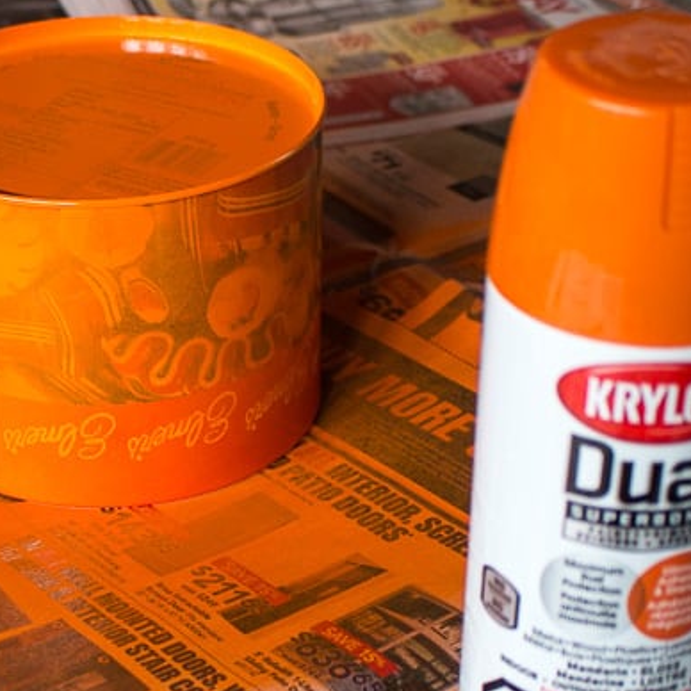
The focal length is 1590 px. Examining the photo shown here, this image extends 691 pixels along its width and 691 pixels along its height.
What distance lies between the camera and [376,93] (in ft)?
3.40

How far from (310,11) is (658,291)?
2.45 ft

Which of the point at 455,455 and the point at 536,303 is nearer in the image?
the point at 536,303

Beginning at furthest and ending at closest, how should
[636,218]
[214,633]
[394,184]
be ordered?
[394,184] → [214,633] → [636,218]

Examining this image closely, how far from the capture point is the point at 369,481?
2.30 feet

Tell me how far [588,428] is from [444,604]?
0.21 metres

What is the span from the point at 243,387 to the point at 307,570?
0.27ft

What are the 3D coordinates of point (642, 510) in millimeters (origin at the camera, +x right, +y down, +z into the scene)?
(81, 45, 436)

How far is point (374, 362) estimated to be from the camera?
31.0 inches

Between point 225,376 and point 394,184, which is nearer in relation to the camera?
point 225,376

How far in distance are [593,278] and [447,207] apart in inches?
20.1

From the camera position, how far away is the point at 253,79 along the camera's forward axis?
74cm

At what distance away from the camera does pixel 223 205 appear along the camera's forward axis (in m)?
0.63

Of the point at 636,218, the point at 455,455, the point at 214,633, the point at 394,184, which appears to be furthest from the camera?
the point at 394,184

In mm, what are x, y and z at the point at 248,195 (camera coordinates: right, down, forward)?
(-39, -60, 634)

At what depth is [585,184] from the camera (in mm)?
405

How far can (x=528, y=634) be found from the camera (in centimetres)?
47

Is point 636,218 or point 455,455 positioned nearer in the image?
point 636,218

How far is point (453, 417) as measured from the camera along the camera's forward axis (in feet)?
2.45

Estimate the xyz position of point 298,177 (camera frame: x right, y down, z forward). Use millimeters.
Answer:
(-19, -69, 655)

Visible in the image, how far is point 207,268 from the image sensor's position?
25.1 inches

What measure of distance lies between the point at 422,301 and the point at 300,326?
0.15 metres

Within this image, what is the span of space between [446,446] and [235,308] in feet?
0.44
